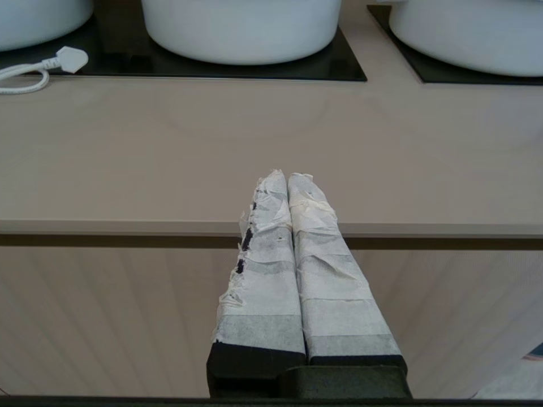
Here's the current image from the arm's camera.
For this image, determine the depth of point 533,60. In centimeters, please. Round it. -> 53 centimeters.
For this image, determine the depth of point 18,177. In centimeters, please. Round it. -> 35 centimeters.
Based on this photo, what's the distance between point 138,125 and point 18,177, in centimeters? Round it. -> 13 centimeters.
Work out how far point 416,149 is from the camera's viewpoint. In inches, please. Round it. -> 16 inches.
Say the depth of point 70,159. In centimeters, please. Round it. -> 37 centimeters.
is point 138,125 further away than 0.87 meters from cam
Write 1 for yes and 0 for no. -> 0
